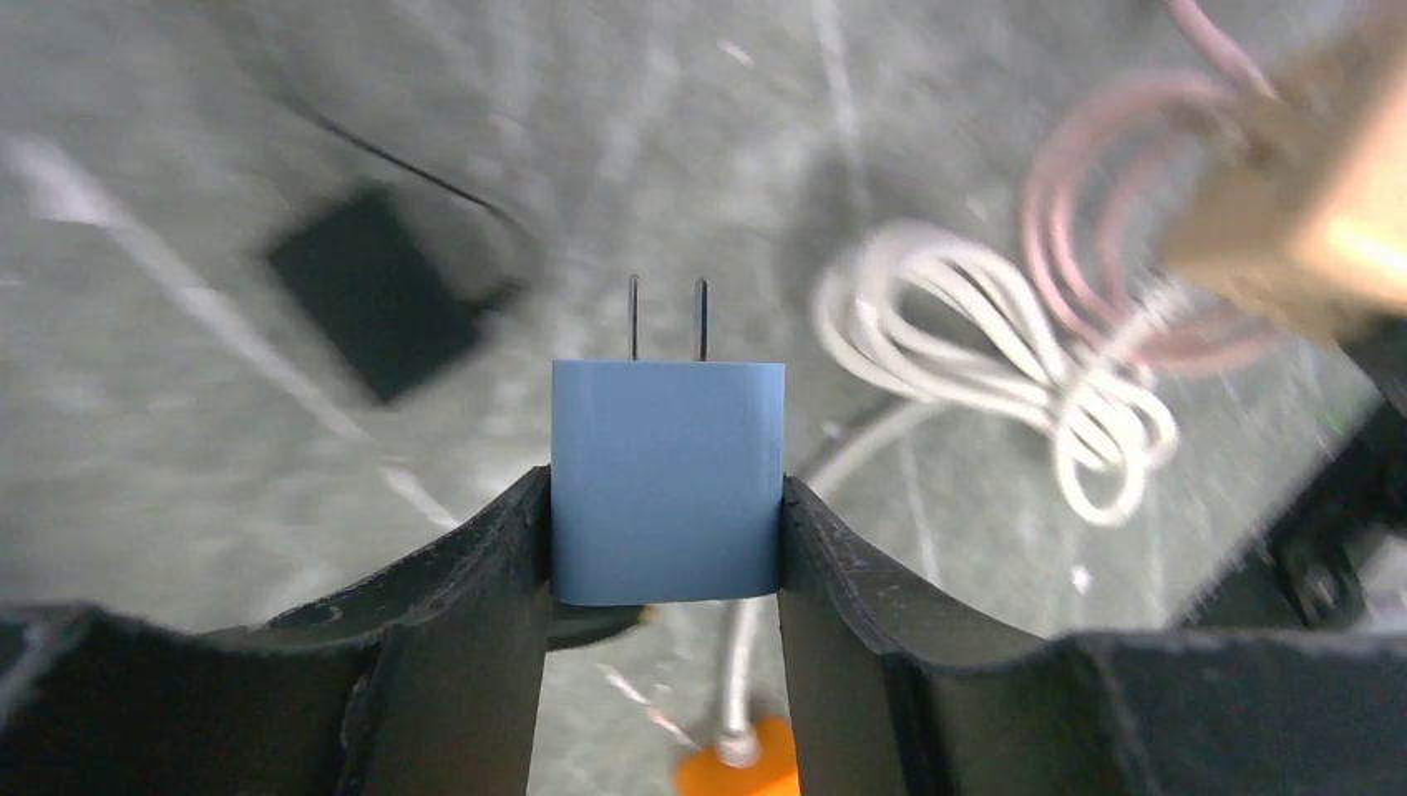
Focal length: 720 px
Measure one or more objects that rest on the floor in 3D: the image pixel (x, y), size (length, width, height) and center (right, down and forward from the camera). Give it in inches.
- white coiled cord: [1107, 431], [7.7, 3.3, 1.2], [5.3, -0.5, 10.8] in

